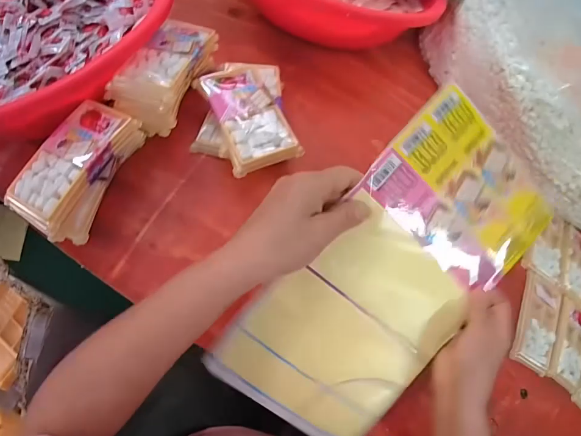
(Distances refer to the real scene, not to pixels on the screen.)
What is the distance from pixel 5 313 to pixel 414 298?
1.734 ft

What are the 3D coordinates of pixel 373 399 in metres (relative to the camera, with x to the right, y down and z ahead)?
(0.080, 0.175, 0.326)

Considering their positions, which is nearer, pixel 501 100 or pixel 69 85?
pixel 69 85

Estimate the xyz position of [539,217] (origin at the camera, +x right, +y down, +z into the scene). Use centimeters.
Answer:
(24.4, -1.2, 31.2)

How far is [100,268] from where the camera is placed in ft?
1.115

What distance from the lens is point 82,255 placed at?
1.121 ft

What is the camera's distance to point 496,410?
37.0cm

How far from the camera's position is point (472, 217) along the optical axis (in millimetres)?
314

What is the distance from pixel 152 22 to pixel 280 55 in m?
0.217

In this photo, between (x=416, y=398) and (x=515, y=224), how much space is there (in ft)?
0.686

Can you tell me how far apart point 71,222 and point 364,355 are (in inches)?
12.16

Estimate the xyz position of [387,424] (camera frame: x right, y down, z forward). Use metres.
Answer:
(0.101, 0.216, 0.341)

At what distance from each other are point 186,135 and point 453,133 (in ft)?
0.933

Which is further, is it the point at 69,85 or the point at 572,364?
the point at 572,364

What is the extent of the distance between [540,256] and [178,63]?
0.542m

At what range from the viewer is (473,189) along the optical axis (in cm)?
31.0

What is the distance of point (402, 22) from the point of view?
476 millimetres

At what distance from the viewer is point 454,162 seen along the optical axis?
0.306m

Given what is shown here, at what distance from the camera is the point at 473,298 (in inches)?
12.65

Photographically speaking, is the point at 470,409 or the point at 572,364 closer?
the point at 470,409

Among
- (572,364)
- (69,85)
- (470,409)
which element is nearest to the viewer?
(470,409)

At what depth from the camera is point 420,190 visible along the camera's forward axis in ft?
1.006

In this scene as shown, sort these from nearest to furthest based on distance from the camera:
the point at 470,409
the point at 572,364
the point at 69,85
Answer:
the point at 470,409 → the point at 69,85 → the point at 572,364
